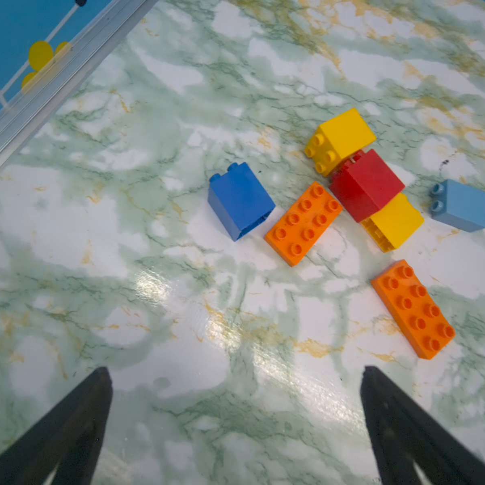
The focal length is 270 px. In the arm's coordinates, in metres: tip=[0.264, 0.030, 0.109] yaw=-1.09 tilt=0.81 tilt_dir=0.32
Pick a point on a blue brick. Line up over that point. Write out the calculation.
Blue brick: at (240, 201)
Where the gripper would land: (205, 353)
Offset right in the image ≈ 0.018 m
Offset up in the image ≈ 0.095 m
Image right, in the arm's axes = (cos(yaw), sin(yaw)) = (cos(-1.09), sin(-1.09)) = (0.462, -0.887)
Image up, in the arm's axes = (-sin(yaw), cos(yaw)) = (0.887, 0.462)
Move = offset right · image right + offset up · image up = 0.018 · (0.462, -0.887) + 0.095 · (0.887, 0.462) = (0.093, 0.028) m
Target = tip + move = (0.264, 0.030) + (0.093, 0.028) = (0.357, 0.058) m
Distance to move = √(0.093² + 0.028²) = 0.097 m
Already lined up (within 0.02 m)? 0.097 ≥ 0.02, so no
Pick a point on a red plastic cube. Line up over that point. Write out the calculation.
Red plastic cube: at (364, 184)
Where the gripper would land: (205, 353)
Offset right in the image ≈ 0.116 m
Offset up in the image ≈ 0.113 m
Image right, in the arm's axes = (cos(yaw), sin(yaw)) = (cos(-1.09), sin(-1.09)) = (0.462, -0.887)
Image up, in the arm's axes = (-sin(yaw), cos(yaw)) = (0.887, 0.462)
Move = offset right · image right + offset up · image up = 0.116 · (0.462, -0.887) + 0.113 · (0.887, 0.462) = (0.154, -0.051) m
Target = tip + move = (0.264, 0.030) + (0.154, -0.051) = (0.418, -0.021) m
Distance to move = √(0.154² + (-0.051)²) = 0.162 m
Already lined up (within 0.02 m)? 0.162 ≥ 0.02, so no
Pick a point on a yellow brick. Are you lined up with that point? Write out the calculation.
Yellow brick: at (343, 135)
Where the gripper would land: (205, 353)
Offset right in the image ≈ 0.102 m
Offset up in the image ≈ 0.153 m
Image right, in the arm's axes = (cos(yaw), sin(yaw)) = (cos(-1.09), sin(-1.09)) = (0.462, -0.887)
Image up, in the arm's axes = (-sin(yaw), cos(yaw)) = (0.887, 0.462)
Move = offset right · image right + offset up · image up = 0.102 · (0.462, -0.887) + 0.153 · (0.887, 0.462) = (0.183, -0.020) m
Target = tip + move = (0.264, 0.030) + (0.183, -0.020) = (0.447, 0.010) m
Distance to move = √(0.183² + (-0.020)²) = 0.184 m
Lined up (within 0.02 m)? 0.184 ≥ 0.02, so no
